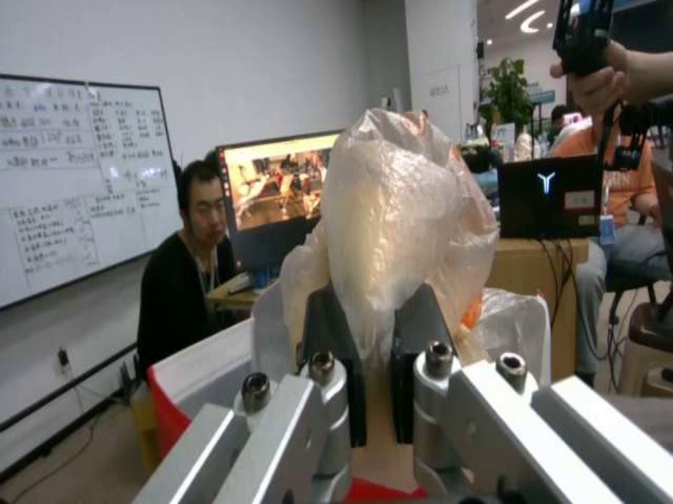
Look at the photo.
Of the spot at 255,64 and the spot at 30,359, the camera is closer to the spot at 30,359.
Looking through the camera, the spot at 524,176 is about one hundred forty-two centimetres away.
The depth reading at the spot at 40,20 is two hundred six centimetres.
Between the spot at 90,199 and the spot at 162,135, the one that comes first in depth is the spot at 90,199.
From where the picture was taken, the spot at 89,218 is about two hundred eighteen centimetres away.
